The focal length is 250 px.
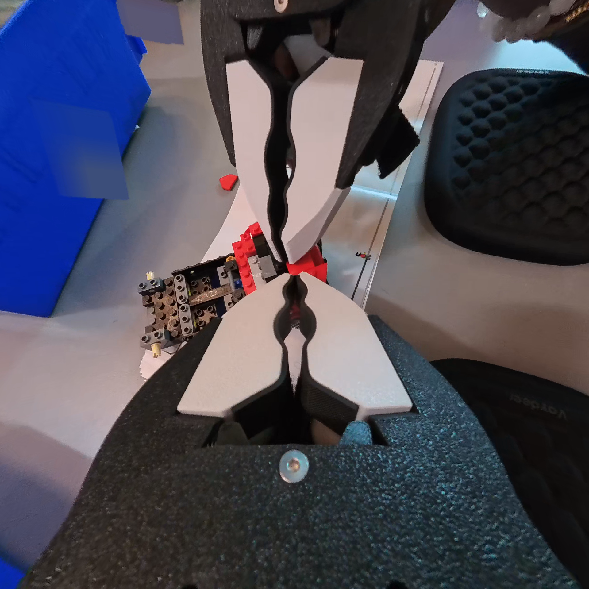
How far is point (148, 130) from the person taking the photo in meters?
0.267

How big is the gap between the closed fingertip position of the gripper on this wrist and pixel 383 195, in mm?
116

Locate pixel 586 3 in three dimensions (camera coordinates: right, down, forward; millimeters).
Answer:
(160, -159, 135)

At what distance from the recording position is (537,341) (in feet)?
0.491

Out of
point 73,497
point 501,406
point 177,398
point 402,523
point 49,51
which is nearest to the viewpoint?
point 402,523

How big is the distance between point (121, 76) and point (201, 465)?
335 millimetres

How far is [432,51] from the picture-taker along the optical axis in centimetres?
26.2

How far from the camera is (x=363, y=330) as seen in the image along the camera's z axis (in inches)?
3.48

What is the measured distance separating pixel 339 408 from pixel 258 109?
12.1 centimetres

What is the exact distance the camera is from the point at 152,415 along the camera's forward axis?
0.208ft

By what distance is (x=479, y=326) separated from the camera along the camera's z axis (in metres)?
0.156

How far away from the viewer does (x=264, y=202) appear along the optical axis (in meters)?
0.127

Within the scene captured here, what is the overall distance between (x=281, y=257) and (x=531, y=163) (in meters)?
0.190

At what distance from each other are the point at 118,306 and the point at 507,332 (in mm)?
271

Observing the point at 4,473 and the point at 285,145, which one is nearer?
the point at 285,145

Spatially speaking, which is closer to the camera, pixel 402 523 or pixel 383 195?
pixel 402 523

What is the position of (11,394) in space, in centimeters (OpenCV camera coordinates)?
(-19.9, 7.0, 17.4)

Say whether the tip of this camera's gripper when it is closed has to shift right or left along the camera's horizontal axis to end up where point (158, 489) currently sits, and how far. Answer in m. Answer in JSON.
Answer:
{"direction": "left", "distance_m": 0.025}

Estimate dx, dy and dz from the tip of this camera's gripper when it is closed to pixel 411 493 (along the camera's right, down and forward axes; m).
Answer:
(0.022, 0.046, -0.098)

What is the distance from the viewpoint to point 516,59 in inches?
9.57

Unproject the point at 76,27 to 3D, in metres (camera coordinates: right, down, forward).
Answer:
(-0.164, -0.201, 0.186)

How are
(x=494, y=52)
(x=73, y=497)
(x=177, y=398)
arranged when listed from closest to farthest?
(x=177, y=398), (x=73, y=497), (x=494, y=52)

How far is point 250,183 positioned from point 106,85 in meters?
0.213

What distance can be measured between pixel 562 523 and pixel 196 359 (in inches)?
6.54

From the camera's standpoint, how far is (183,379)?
7.2 cm

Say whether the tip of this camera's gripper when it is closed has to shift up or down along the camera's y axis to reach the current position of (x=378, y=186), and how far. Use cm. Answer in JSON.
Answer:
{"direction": "up", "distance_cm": 8.0}

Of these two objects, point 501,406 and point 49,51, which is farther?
point 49,51
